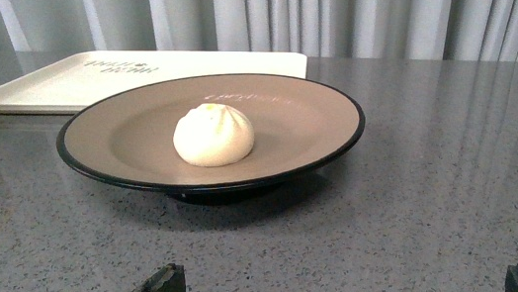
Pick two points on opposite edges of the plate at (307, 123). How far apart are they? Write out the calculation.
Physical size ≈ 21.0 cm
Edge pixels: (57, 147), (364, 121)
Apparent size = √((364 − 57)² + (147 − 121)²) = 308 px
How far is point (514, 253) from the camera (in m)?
0.240
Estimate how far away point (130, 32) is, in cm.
72.1
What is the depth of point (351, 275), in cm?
22.3
